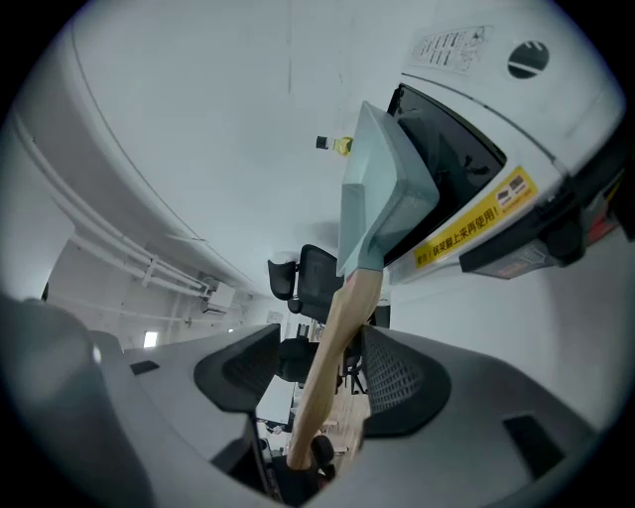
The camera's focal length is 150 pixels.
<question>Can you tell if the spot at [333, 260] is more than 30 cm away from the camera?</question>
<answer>yes</answer>
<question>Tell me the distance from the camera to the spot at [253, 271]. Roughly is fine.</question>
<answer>205 cm</answer>
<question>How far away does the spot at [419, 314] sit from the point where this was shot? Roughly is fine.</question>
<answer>18 cm</answer>
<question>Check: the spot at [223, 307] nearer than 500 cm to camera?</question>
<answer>yes</answer>
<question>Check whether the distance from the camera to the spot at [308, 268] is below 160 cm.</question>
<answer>yes</answer>
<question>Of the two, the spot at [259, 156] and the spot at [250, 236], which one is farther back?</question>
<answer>the spot at [250, 236]</answer>
